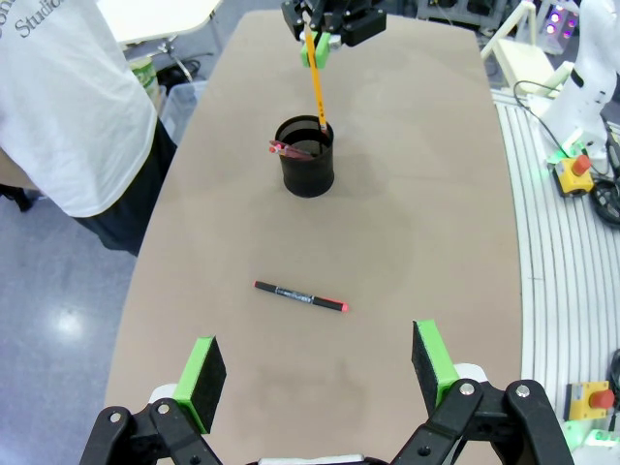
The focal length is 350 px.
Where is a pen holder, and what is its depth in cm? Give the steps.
Location: (308, 178)
Edge pixels: (304, 115), (304, 197)
Size in pixels = 197 − 115 = 82 px
Physical size ≈ 12.5 cm
Depth = focal length × physical size ÷ size in pixels = 350 × 12.5 ÷ 82 = 53.4 cm
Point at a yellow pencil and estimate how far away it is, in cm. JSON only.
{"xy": [311, 38], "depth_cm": 35.9}
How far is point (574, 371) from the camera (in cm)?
52.4
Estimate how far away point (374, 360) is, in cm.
44.8
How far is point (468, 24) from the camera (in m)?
2.008
